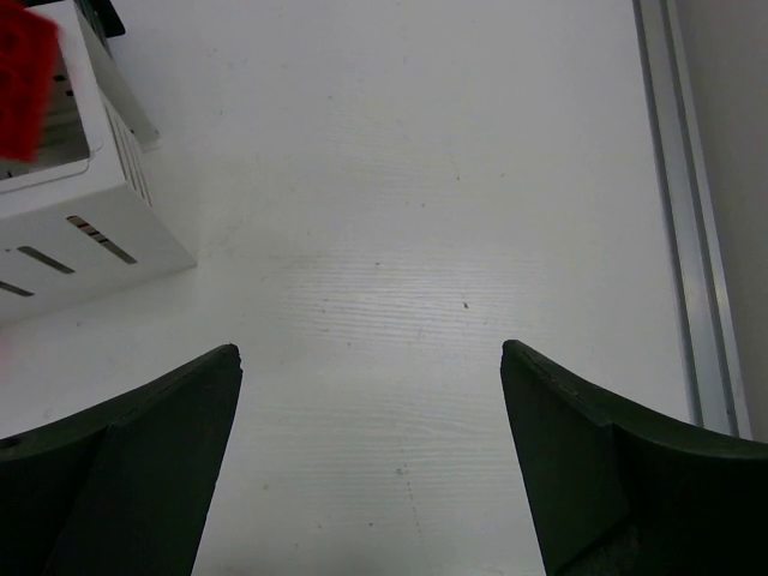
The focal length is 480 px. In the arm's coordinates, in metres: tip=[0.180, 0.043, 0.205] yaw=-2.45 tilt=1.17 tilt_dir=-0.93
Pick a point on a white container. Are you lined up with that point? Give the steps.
White container: at (84, 237)
Going straight down, the gripper lands at: (350, 398)
Error right in the image ≈ -0.144 m
Error up in the image ≈ 0.076 m
Image right, in the arm's axes = (cos(yaw), sin(yaw)) = (cos(-2.45), sin(-2.45)) = (-0.770, -0.638)
Image up, in the arm's axes = (-sin(yaw), cos(yaw)) = (0.638, -0.770)
Move = error right · image right + error up · image up = -0.144 · (-0.770, -0.638) + 0.076 · (0.638, -0.770) = (0.159, 0.033) m
Goal = tip + move = (0.180, 0.043) + (0.159, 0.033) = (0.339, 0.076) m
Distance to move = √(0.159² + 0.033²) = 0.162 m
Lined up (within 0.02 m)? 0.162 ≥ 0.02, so no
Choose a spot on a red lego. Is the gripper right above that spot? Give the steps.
Red lego: at (28, 35)
Going straight down, the gripper lands at: (350, 398)
Error right in the image ≈ -0.153 m
Error up in the image ≈ 0.150 m
Image right, in the arm's axes = (cos(yaw), sin(yaw)) = (cos(-2.45), sin(-2.45)) = (-0.770, -0.638)
Image up, in the arm's axes = (-sin(yaw), cos(yaw)) = (0.638, -0.770)
Move = error right · image right + error up · image up = -0.153 · (-0.770, -0.638) + 0.150 · (0.638, -0.770) = (0.214, -0.018) m
Goal = tip + move = (0.180, 0.043) + (0.214, -0.018) = (0.394, 0.025) m
Distance to move = √(0.214² + (-0.018)²) = 0.215 m
Lined up (within 0.02 m)? 0.215 ≥ 0.02, so no
